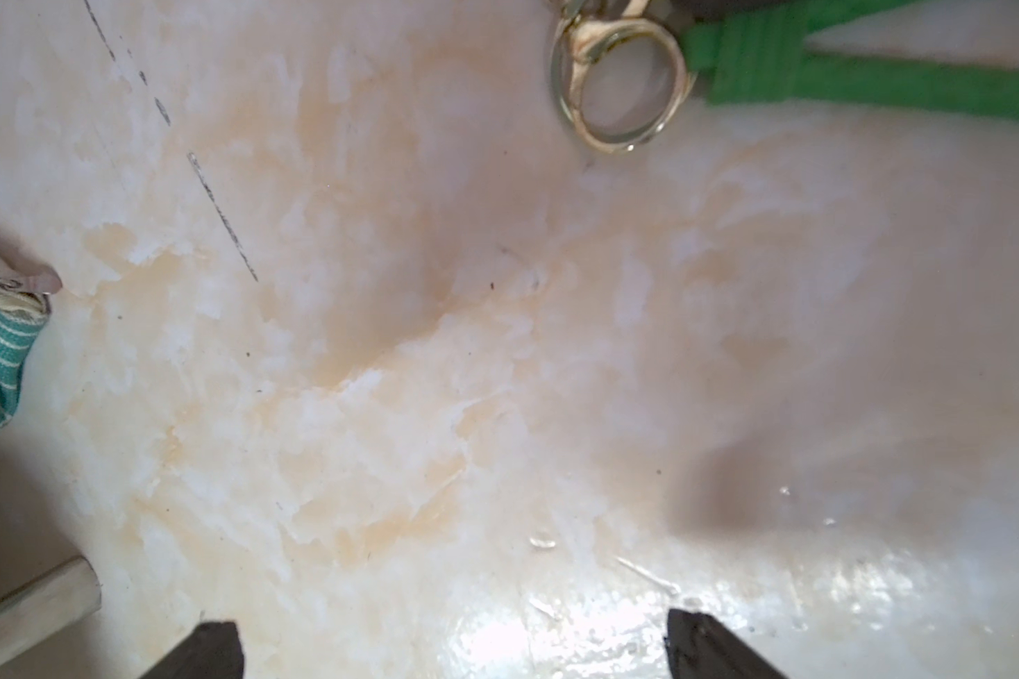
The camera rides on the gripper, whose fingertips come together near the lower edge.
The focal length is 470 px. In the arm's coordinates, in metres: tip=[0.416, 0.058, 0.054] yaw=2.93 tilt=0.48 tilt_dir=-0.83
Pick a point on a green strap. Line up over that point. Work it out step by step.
Green strap: pixel (749, 48)
Going straight down, the gripper lands at: (513, 550)
Error right in the image: about 0.044 m
Error up in the image: about 0.110 m
Image right, in the arm's axes = (cos(yaw), sin(yaw)) = (cos(2.93), sin(2.93)) = (-0.978, 0.210)
Image up, in the arm's axes = (-sin(yaw), cos(yaw)) = (-0.210, -0.978)
Move = error right * image right + error up * image up = 0.044 * (-0.978, 0.210) + 0.110 * (-0.210, -0.978) = (-0.066, -0.098) m
Target = tip + move = (0.416, 0.058) + (-0.066, -0.098) = (0.350, -0.040) m
Distance to move = sqrt((-0.066)^2 + (-0.098)^2) = 0.118 m
Lined up before moving (within 0.02 m)? 0.118 >= 0.02, so no
